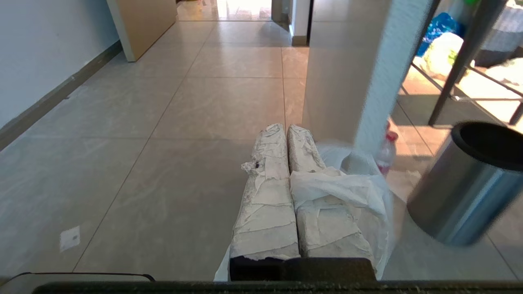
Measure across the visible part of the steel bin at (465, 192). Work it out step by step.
Real size ≈ 37.3 cm
Edges: (436, 240), (506, 127)
Size in pixels = sqrt((506 - 436)^2 + (240 - 127)^2) = 133 px
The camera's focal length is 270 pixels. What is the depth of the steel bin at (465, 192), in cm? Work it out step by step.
Depth = focal length * real size / size in pixels = 270 * 37.3 / 133 = 75.7 cm
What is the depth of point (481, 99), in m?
1.440
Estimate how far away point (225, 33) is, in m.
2.300
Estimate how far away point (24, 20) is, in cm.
123.8
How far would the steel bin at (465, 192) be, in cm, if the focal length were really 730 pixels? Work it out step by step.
Depth = focal length * real size / size in pixels = 730 * 37.3 / 133 = 204.7 cm
